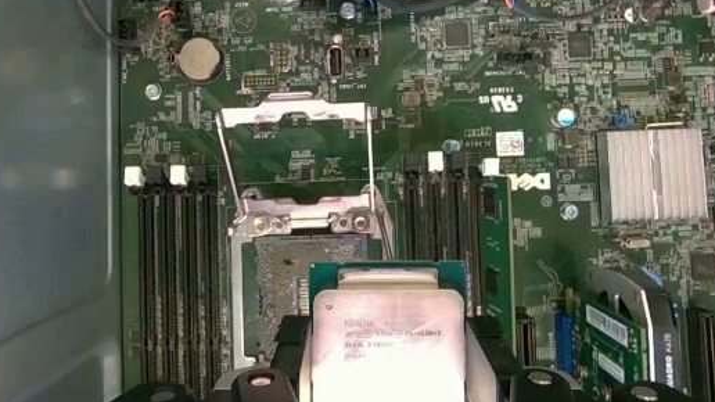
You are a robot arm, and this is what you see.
Operator: Grasp planning: width of the silver heatsink at x=653, y=173 (centimeters)? No need to be exact. Tell me briefly.
Robot: Just about 5 cm.
Operator: Could you estimate how far the silver heatsink at x=653, y=173 is from the camera (centimeters)? No need to be exact. Tell me briefly.
Robot: I'd estimate 25 cm.
